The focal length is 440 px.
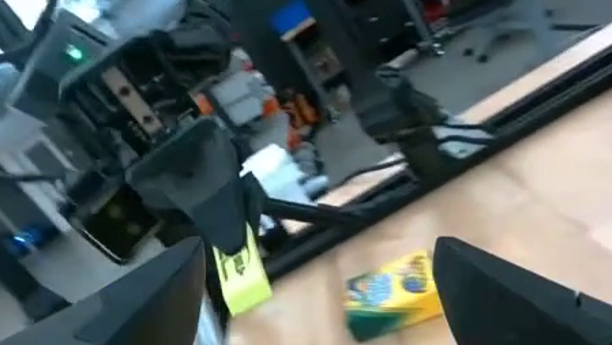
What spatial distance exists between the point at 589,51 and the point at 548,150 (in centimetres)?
23.5

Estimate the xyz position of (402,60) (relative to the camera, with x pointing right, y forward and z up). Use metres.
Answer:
(0.934, 4.391, 1.091)

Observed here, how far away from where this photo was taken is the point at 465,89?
121.87 inches

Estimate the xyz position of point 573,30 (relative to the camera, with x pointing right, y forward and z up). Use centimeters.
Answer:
(164.8, 284.2, 87.8)

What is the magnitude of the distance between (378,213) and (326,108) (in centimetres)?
357.7

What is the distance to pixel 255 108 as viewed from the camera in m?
2.750

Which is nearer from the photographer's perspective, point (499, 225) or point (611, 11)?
point (499, 225)

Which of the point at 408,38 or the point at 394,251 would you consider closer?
the point at 394,251

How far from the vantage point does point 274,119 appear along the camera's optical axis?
301.8 centimetres

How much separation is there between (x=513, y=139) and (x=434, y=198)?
0.127 m

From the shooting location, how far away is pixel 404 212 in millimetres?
608

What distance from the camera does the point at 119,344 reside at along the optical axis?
6.0 cm

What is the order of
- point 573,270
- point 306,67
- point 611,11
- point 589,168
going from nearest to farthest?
point 573,270 < point 589,168 < point 611,11 < point 306,67

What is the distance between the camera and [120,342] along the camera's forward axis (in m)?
0.061

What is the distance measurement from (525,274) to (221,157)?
17.8cm

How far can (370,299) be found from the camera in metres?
0.450

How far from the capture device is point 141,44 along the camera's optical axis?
0.231m

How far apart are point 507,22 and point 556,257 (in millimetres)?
3389

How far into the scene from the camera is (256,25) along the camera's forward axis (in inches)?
148.79

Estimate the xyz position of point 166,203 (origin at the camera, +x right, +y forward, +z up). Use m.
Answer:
(-0.078, 0.241, -0.017)

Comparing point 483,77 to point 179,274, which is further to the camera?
point 483,77

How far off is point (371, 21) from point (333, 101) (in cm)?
78.1

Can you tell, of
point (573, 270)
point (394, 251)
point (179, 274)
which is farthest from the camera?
point (394, 251)
